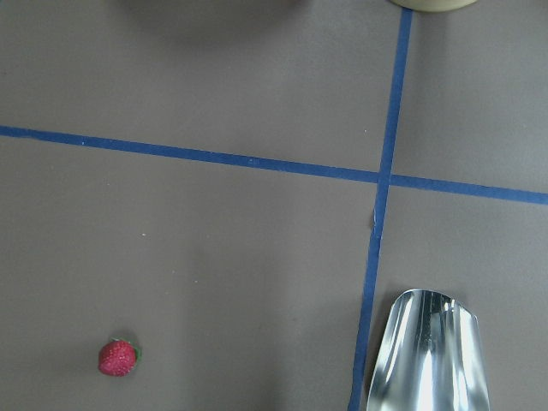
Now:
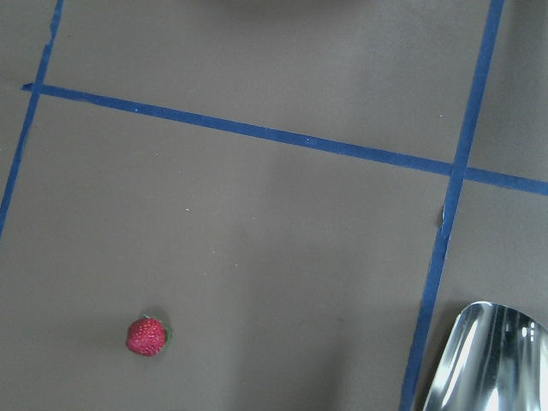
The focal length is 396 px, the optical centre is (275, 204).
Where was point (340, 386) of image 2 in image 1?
[300, 377]
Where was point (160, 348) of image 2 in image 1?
[132, 367]
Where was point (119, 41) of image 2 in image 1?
[57, 76]
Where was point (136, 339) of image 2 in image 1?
[108, 362]
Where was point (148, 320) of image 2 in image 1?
[117, 343]
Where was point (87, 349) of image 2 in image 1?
[61, 377]
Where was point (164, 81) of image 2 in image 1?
[108, 113]
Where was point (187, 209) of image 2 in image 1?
[144, 234]
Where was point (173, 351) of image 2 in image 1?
[145, 367]
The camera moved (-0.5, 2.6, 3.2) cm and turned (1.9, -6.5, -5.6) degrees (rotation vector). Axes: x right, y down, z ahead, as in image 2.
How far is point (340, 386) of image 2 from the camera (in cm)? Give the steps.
Same point in image 1: (300, 377)
Lens distortion: small
Corrected for the turn = (300, 377) rotated by (-1.9, 6.5, 5.6) degrees = (328, 399)
Parallax in y = 399 - 386 = 13 px
Pixels from centre = 399 - 204 = 195 px
Depth = (focal length · move down - pixels from centre · move ahead) / parallax = (396 · 2.6 - 195 · 3.2) / 13 = (1029.6 - 624) / 13 = 405.6 / 13 = 31.2 cm
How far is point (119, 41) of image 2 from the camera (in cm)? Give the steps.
Same point in image 1: (57, 76)
Lens distortion: small
Corrected for the turn = (57, 76) rotated by (-1.9, 6.5, 5.6) degrees = (126, 79)
Parallax in y = 79 - 41 = 38 px
Pixels from centre = 79 - 204 = -125 px
Depth = (focal length · move down - pixels from centre · move ahead) / parallax = (396 · 2.6 - (-125) · 3.2) / 38 = (1029.6 - (-400)) / 38 = 1429.6 / 38 = 37.6 cm
